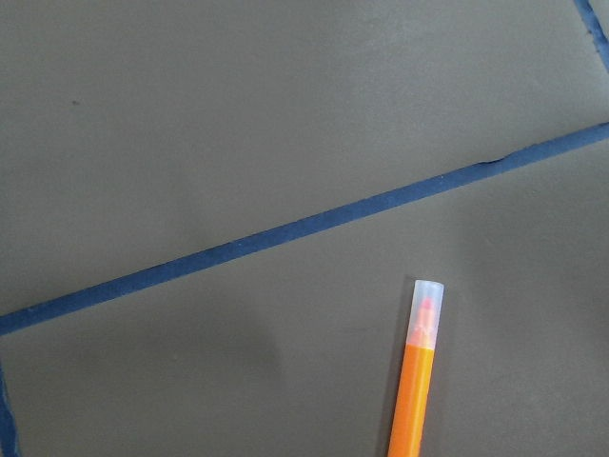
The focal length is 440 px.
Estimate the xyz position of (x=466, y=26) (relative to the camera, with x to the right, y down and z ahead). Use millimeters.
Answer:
(103, -130, 281)

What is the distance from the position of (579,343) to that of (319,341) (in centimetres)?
15.0

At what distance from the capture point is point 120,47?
0.874 feet

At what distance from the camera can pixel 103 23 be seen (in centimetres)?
26.8

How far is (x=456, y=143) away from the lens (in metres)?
0.268

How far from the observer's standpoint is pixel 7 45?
0.263 metres

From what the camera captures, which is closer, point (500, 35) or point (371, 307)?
point (371, 307)

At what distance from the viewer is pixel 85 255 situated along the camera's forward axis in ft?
0.809

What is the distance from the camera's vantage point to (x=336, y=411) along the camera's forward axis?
0.792ft

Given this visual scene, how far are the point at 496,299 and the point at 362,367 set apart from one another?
0.285 feet

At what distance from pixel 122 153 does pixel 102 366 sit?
0.391 feet

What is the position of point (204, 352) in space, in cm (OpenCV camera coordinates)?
(-5.5, 6.7, 24.2)

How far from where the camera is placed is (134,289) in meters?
0.245

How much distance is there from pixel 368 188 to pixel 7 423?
23.4cm

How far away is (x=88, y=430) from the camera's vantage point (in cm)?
23.3

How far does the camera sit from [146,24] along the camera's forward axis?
0.269 metres

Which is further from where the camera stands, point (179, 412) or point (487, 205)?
point (487, 205)

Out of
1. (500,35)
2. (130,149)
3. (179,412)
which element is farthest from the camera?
(500,35)

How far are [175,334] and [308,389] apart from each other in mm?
79

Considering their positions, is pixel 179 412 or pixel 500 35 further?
pixel 500 35

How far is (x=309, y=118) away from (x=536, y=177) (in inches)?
5.57

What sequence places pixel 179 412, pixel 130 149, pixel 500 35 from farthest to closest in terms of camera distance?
pixel 500 35, pixel 130 149, pixel 179 412

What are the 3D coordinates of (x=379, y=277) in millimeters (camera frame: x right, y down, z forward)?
(42, 27, 253)
